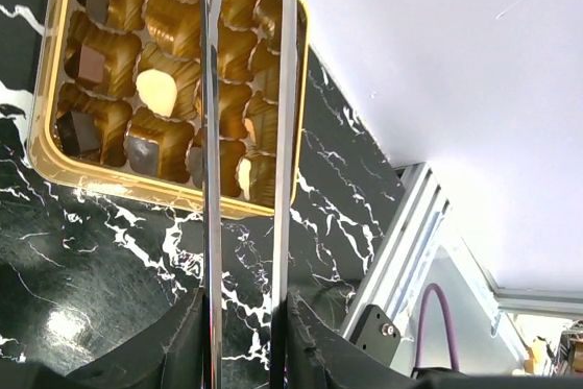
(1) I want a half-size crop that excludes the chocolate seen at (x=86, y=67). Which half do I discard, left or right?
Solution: left
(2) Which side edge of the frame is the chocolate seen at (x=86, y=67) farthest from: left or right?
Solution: right
